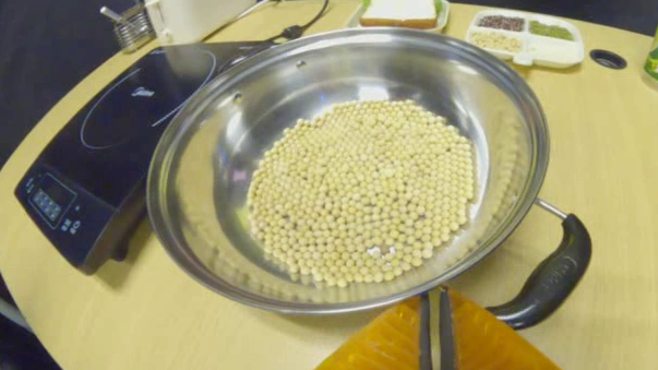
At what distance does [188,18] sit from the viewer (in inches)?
21.22

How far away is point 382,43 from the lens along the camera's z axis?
0.952 ft

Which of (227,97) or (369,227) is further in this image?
(227,97)

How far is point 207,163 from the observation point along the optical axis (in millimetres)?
281

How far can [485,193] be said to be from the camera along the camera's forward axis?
22.1 cm

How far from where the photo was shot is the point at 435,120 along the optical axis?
0.897 feet

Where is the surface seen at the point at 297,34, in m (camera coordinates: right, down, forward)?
(-0.064, -0.267, 0.516)

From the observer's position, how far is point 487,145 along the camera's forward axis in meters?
0.236

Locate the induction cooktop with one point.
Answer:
(105,141)

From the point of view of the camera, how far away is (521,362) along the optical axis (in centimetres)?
8.4

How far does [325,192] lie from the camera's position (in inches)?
10.41

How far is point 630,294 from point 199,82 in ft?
1.540

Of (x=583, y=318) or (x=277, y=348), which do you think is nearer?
(x=583, y=318)

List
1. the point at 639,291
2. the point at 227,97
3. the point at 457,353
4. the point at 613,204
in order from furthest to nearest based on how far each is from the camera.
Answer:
the point at 227,97 > the point at 613,204 > the point at 639,291 > the point at 457,353

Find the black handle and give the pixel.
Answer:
(550,285)

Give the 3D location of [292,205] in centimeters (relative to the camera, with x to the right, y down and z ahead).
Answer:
(-2.8, 1.8, 26.4)

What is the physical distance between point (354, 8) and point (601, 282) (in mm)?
620

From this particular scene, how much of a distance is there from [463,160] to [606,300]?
15.6 cm

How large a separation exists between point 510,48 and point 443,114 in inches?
8.06
